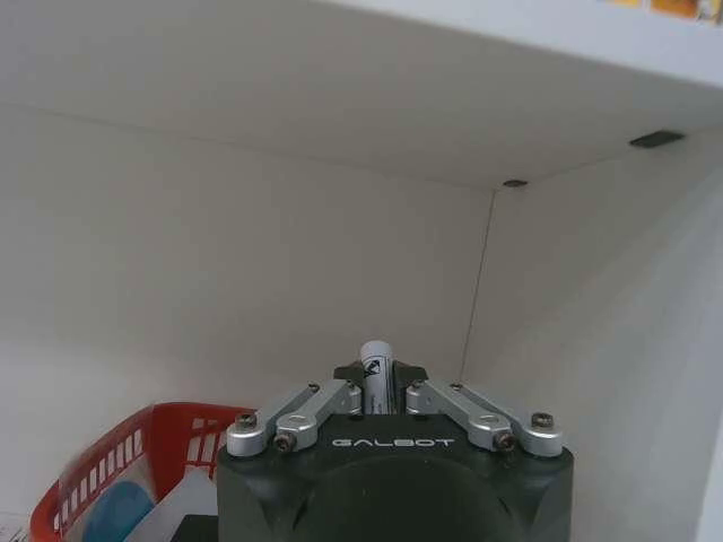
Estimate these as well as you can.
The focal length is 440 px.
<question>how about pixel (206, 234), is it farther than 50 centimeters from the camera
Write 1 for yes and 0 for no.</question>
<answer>0</answer>
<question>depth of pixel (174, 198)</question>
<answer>It's roughly 35.1 centimeters from the lens.</answer>
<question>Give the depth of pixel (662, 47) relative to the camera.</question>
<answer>Approximately 13.1 centimeters.</answer>
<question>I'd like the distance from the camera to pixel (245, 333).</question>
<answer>Close to 36.3 centimeters.</answer>
